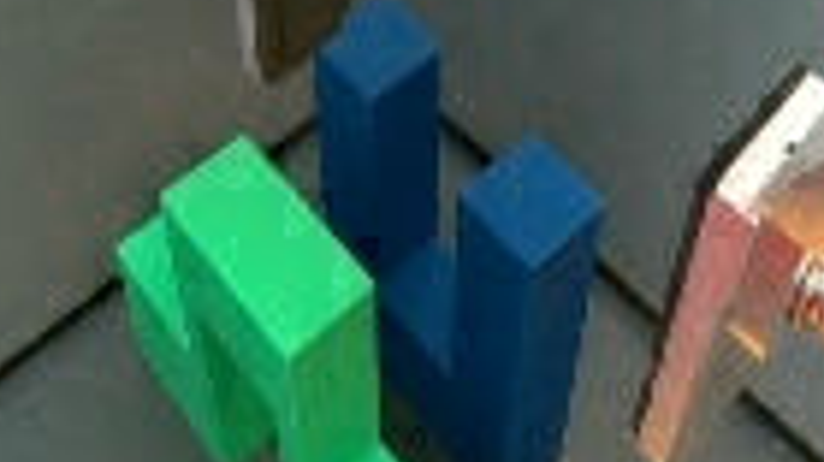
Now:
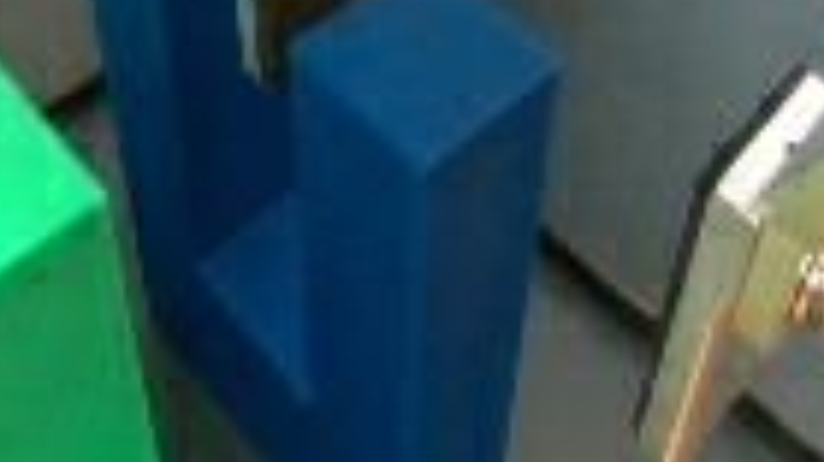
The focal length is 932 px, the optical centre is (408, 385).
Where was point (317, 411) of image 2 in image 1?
[456, 383]
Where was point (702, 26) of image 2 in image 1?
[706, 124]
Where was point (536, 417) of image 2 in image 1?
[588, 385]
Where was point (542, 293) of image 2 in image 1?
[594, 300]
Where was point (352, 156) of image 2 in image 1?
[492, 254]
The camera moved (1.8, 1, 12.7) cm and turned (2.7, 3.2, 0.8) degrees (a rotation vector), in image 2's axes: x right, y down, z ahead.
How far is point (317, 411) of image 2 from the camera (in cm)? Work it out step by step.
Match in image 1: (456, 383)
Lens distortion: small
Without the rotation = (456, 383) rotated by (-2.7, -3.2, -0.8) degrees = (404, 427)
Shift in x = 404 - 317 = 87 px
Pixels from centre = 404 - 408 = -4 px
Depth = (focal length × move right - pixels from centre × move ahead) / shift = (932 × 1.8 - (-4) × 12.7) / 87 = (1677.6 - (-50.8)) / 87 = 1728.4 / 87 = 19.9 cm
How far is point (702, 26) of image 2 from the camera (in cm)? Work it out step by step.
Match in image 1: (706, 124)
Lens distortion: small, but non-square pixels can throw off triangulation
Estimated depth ≈ 24.4 cm
